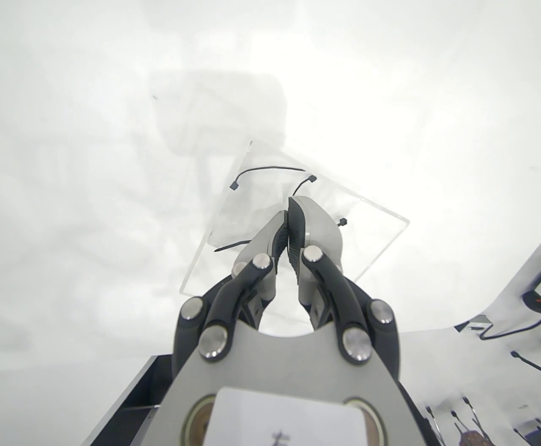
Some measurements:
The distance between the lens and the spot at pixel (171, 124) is 4.3 inches.
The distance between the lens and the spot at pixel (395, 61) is 4.2 inches.
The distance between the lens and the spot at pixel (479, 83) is 4.6 inches.
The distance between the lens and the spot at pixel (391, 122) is 4.8 inches.
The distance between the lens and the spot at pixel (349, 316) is 2.5 inches.
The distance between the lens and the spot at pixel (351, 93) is 4.4 inches.
